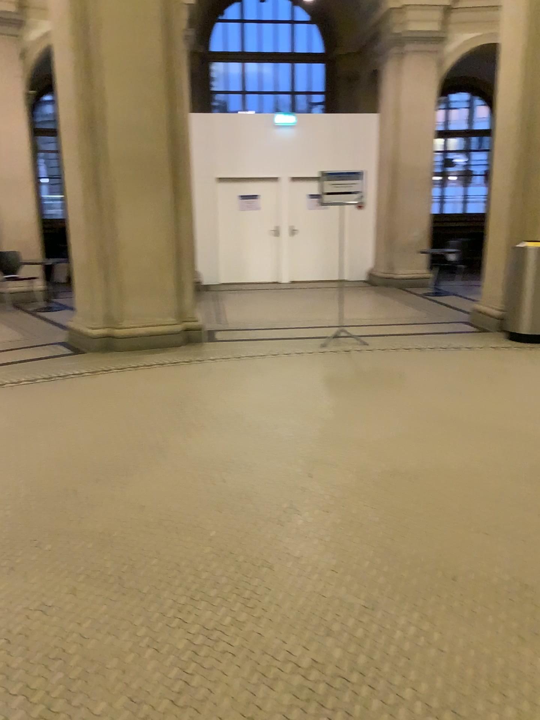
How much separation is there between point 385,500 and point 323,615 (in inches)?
35.5

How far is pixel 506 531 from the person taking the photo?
256cm

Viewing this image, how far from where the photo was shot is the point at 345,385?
4641mm

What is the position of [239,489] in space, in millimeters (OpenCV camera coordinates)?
(-149, 686, 2984)

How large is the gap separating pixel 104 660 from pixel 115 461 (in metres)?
1.56

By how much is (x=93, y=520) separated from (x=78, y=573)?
41 cm

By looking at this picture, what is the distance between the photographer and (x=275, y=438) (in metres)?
3.64

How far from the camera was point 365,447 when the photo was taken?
11.4 ft

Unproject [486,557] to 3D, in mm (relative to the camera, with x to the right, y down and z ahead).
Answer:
(867, 816, 2379)

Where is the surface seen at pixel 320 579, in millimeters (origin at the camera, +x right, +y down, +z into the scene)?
(196, 859, 2258)

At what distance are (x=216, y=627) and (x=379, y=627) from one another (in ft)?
1.79

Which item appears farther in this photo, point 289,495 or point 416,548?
point 289,495

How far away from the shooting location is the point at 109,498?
114 inches

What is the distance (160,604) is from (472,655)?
105cm

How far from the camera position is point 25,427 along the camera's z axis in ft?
12.7

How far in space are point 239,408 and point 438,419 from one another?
4.45 feet

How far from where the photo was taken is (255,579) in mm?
2260

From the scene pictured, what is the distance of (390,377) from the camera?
485cm

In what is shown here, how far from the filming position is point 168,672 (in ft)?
5.94
